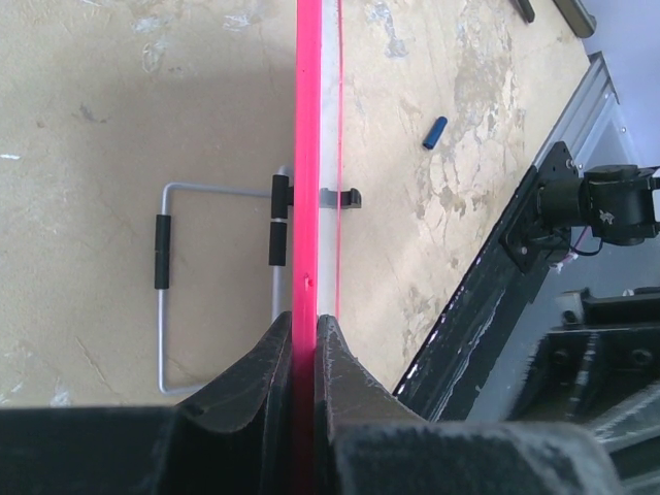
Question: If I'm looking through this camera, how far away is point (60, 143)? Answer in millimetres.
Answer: 281 millimetres

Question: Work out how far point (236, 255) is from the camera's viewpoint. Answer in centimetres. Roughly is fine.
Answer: 35 centimetres

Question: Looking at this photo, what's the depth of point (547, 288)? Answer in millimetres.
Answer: 615 millimetres

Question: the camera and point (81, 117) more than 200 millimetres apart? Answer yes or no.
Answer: yes

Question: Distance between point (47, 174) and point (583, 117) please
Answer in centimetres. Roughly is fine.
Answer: 70 centimetres

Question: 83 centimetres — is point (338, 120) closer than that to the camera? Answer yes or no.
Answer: yes

